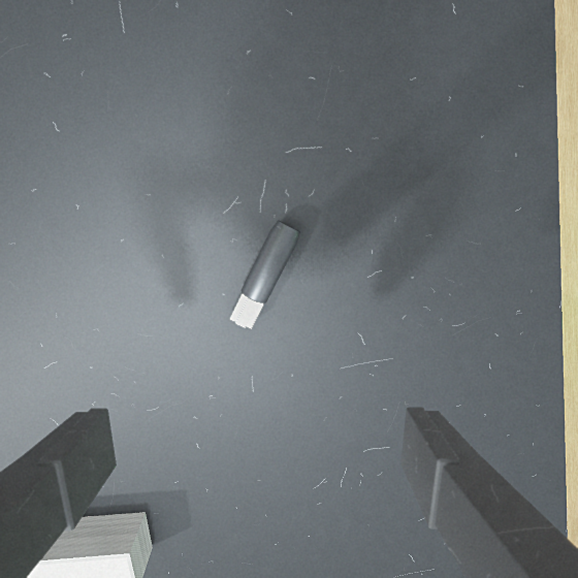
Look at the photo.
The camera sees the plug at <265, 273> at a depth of 0.152 m.
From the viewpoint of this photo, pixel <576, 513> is 1.513 m away.
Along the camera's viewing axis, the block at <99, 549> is 0.182 m out.
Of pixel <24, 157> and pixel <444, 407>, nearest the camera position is pixel <24, 157>.
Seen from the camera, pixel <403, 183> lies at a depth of 0.156 m.
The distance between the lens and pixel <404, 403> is 0.192 m.
